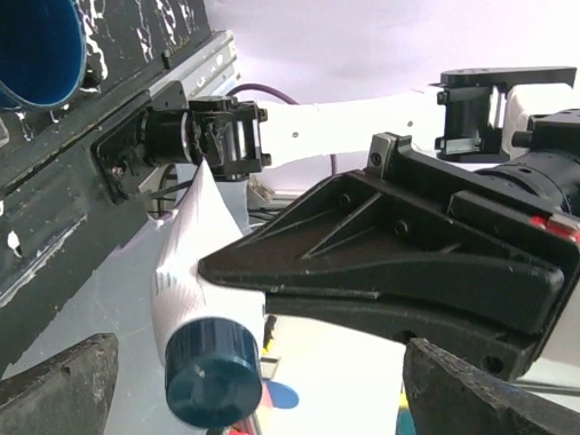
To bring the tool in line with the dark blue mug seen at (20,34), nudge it left.
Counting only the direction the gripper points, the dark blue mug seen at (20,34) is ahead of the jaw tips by 24.9 cm.
